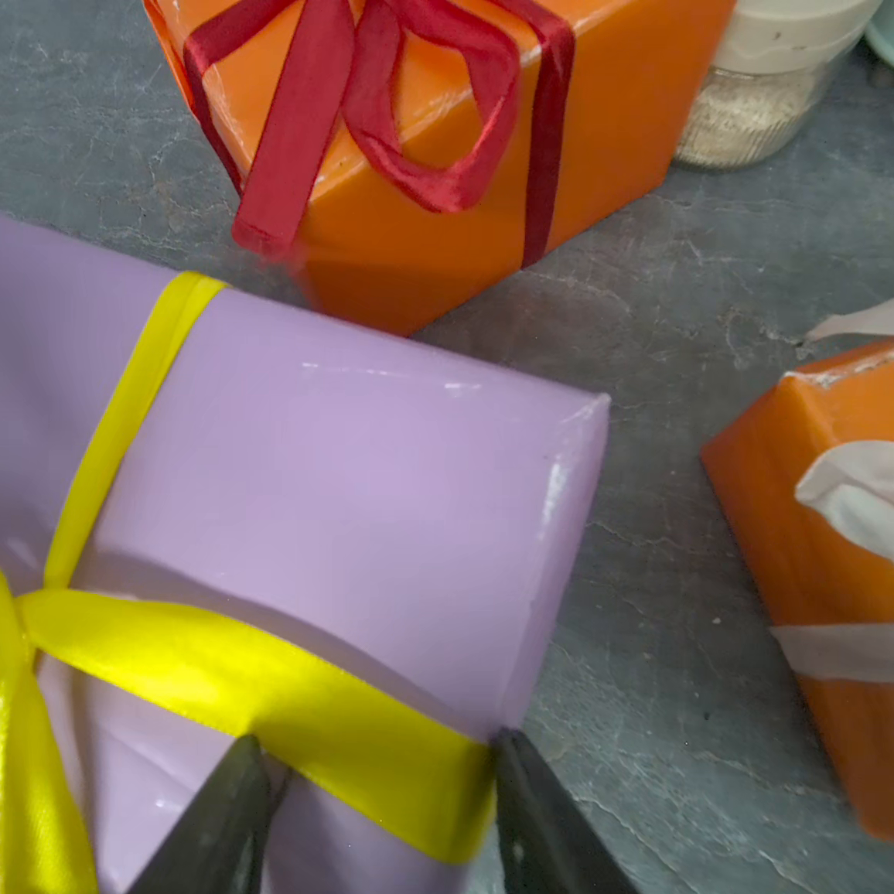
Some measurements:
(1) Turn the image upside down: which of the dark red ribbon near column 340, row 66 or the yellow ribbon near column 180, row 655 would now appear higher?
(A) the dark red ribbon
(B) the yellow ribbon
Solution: (B)
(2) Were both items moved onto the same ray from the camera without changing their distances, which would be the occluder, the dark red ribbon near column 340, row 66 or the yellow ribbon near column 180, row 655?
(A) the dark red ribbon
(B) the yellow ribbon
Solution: (B)
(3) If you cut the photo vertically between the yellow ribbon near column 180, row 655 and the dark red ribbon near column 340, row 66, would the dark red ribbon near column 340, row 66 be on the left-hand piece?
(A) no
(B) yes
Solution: (A)
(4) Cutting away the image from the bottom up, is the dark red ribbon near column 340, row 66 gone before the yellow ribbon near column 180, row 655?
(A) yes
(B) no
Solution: (B)
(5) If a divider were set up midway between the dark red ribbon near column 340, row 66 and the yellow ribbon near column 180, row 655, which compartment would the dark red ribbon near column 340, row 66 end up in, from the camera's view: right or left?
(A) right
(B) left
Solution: (A)
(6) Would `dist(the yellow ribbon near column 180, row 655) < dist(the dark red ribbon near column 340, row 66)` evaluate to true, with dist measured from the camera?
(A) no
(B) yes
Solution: (B)
